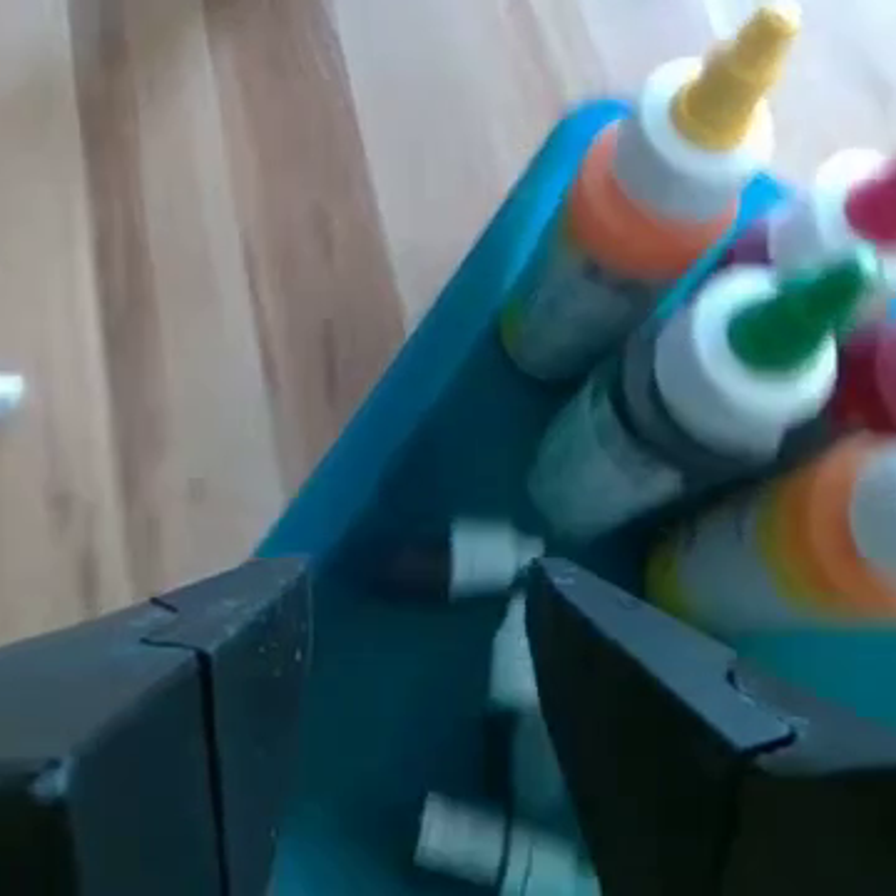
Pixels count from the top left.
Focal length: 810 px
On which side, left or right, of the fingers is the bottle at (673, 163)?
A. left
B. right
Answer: B.
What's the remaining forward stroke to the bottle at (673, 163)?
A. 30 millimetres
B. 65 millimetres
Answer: B.
